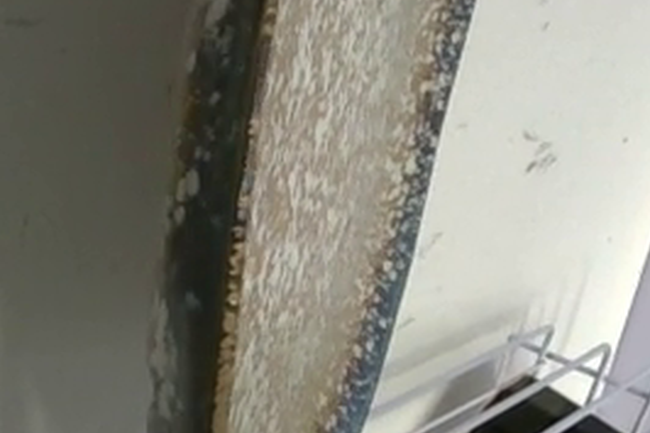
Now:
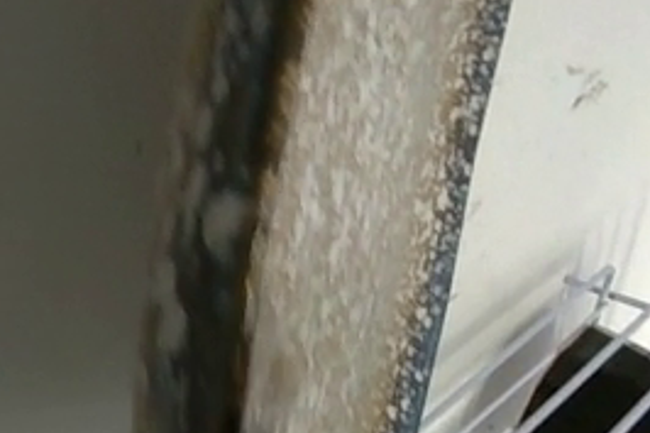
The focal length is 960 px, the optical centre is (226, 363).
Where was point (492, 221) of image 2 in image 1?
[447, 257]
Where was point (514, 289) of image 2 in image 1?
[463, 332]
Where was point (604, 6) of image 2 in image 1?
[557, 85]
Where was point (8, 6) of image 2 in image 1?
out of view
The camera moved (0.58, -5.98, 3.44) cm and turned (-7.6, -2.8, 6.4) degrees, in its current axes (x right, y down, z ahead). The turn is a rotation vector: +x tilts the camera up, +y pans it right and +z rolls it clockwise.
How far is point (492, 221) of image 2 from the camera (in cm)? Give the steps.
Match in image 1: (447, 257)
Lens distortion: small
Corrected for the turn = (447, 257) rotated by (7.6, 2.8, -6.4) degrees = (482, 96)
Shift in y = 96 − 221 = -125 px
Pixels from centre = 96 − 363 = -267 px
Depth = (focal length × move down − pixels from centre × move ahead) / shift = (960 × (-5.98) − (-267) × 3.44) / (-125) = (-5740.8 − (-918.48)) / (-125) = -4822.32 / (-125) = 38.6 cm
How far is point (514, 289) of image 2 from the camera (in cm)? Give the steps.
Match in image 1: (463, 332)
Lens distortion: small
Corrected for the turn = (463, 332) rotated by (7.6, 2.8, -6.4) degrees = (505, 172)
Shift in y = 172 − 289 = -117 px
Pixels from centre = 172 − 363 = -191 px
Depth = (focal length × move down − pixels from centre × move ahead) / shift = (960 × (-5.98) − (-191) × 3.44) / (-117) = (-5740.8 − (-657.04)) / (-117) = -5083.76 / (-117) = 43.5 cm
